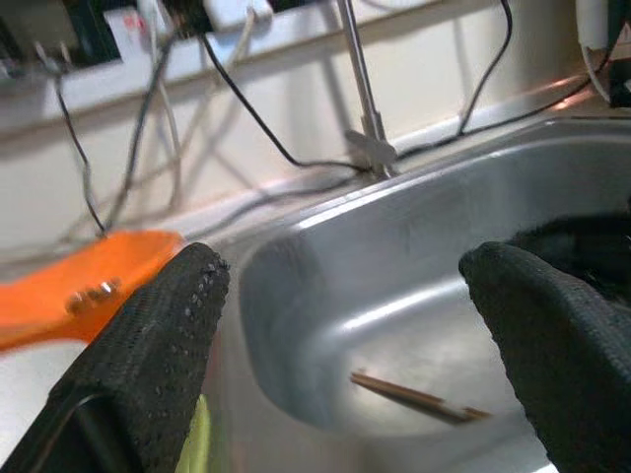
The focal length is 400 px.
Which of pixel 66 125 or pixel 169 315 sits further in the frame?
pixel 66 125

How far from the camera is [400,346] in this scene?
1.641ft

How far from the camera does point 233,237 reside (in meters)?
0.507

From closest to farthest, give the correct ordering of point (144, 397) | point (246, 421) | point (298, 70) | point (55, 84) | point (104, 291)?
point (144, 397)
point (246, 421)
point (104, 291)
point (55, 84)
point (298, 70)

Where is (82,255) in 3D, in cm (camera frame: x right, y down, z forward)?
(-25.5, 2.1, 42.8)

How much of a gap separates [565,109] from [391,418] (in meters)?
0.500

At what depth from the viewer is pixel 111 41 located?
508 millimetres

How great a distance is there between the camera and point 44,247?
523 mm

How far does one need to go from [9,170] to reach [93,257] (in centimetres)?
19.0

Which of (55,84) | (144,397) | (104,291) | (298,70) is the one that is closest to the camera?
(144,397)

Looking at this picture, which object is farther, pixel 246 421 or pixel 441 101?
pixel 441 101

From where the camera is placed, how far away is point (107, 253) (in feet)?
1.411

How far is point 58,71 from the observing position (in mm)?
467

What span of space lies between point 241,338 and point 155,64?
34.7 centimetres

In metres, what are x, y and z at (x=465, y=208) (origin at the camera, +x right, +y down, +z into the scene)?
(0.200, -0.038, 0.541)

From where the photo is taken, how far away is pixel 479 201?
0.541m

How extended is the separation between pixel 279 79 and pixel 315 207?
185 mm

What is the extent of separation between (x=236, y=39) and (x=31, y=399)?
1.399ft

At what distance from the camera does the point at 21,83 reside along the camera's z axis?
16.79 inches

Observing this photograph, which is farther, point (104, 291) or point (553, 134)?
point (553, 134)

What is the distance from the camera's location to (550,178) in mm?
514

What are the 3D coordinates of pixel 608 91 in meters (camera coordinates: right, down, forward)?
(0.382, -0.191, 0.521)

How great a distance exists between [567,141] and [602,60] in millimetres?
136
